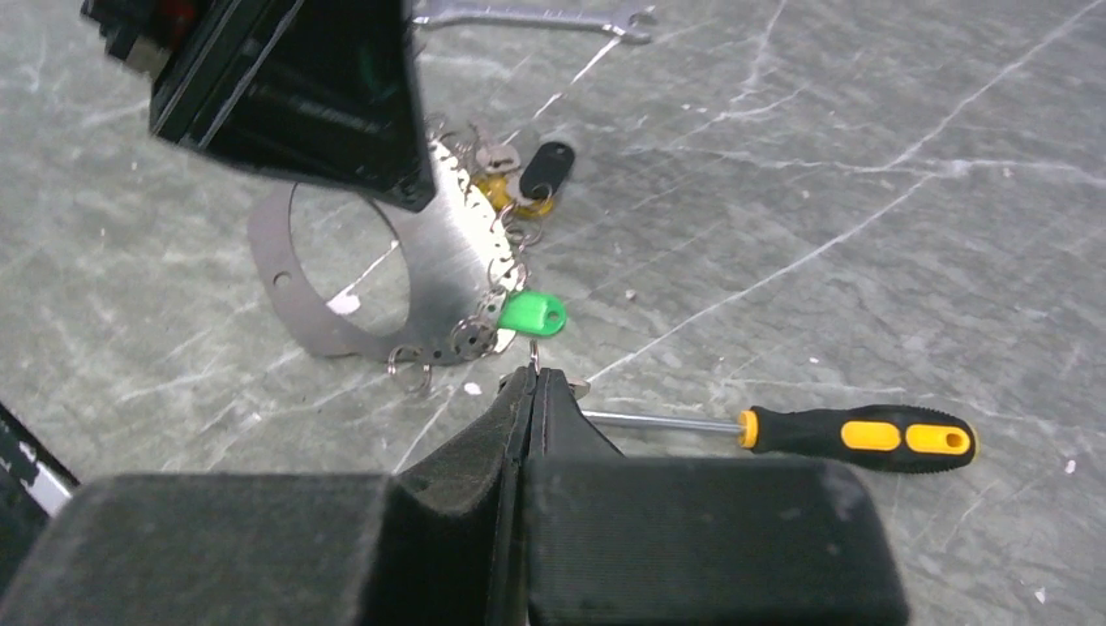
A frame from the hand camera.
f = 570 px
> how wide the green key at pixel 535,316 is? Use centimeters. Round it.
2 cm
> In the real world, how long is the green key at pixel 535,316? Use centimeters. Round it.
3 cm
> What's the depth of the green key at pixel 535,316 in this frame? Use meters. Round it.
0.28 m
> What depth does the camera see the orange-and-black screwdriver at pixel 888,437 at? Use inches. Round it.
10 in
